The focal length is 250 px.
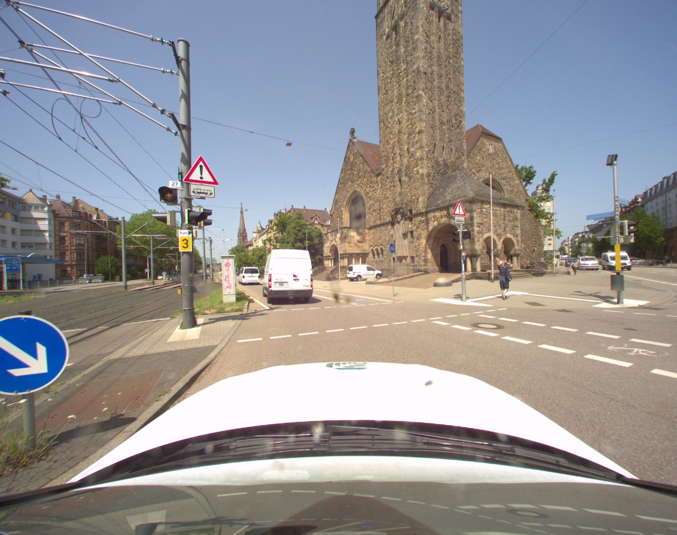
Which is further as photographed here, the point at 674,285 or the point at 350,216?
the point at 350,216

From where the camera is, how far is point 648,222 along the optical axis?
53446 mm

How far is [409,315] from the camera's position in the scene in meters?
8.61

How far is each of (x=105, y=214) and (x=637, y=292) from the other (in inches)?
4290

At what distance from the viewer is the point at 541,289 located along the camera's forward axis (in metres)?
14.3

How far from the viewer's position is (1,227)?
50.2m

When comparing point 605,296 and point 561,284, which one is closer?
point 605,296

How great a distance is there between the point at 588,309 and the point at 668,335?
4260mm

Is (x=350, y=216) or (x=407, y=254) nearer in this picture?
(x=407, y=254)

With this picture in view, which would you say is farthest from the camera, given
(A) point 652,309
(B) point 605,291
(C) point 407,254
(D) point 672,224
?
(D) point 672,224

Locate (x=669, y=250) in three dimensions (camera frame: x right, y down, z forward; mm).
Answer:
(71989, -3342, 55929)

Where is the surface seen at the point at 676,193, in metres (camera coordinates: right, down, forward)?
(68.94, -14.85, 52.36)

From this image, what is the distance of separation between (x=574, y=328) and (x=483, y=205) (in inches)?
693

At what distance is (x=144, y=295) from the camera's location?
1790 centimetres

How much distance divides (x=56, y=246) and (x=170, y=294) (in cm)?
6788

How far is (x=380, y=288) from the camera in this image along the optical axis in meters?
19.2

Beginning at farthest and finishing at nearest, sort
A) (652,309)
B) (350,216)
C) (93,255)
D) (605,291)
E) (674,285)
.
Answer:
1. (93,255)
2. (350,216)
3. (674,285)
4. (605,291)
5. (652,309)

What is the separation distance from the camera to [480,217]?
2110 centimetres

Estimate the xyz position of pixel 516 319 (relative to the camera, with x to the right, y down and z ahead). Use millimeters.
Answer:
(5158, 1575, 7543)

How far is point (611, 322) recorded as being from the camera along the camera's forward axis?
22.4ft

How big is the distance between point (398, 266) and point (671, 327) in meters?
22.4

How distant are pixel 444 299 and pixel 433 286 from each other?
21.7 ft

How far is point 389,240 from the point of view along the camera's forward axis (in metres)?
30.7
